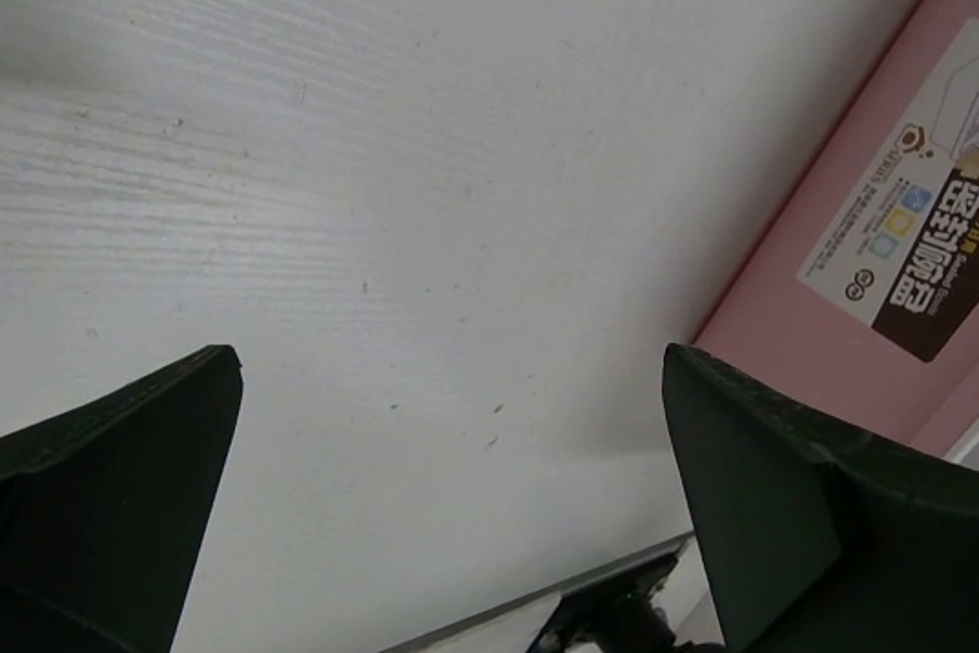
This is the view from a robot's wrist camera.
Which side of the fingers is the label @ <952, 225> on, and how far over in centimetres?
Answer: 23.4cm right
Give me the depth of the label @ <952, 225>. I need it in centimetres.
Answer: 33.6cm
